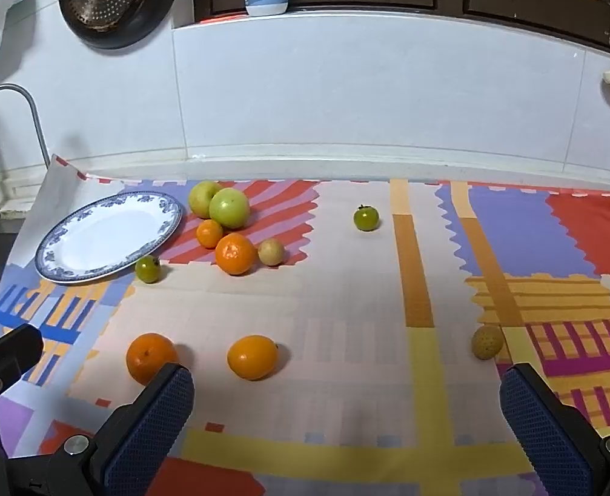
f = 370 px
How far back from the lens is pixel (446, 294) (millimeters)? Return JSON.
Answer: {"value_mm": 335}
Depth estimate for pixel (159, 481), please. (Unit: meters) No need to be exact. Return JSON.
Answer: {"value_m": 0.20}
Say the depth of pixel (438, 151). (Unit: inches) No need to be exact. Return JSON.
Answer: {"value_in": 20}
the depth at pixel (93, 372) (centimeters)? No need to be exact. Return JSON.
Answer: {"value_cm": 28}
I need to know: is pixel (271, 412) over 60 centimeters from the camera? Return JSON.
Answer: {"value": false}
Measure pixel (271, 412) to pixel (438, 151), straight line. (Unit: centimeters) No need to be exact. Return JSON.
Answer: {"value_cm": 42}
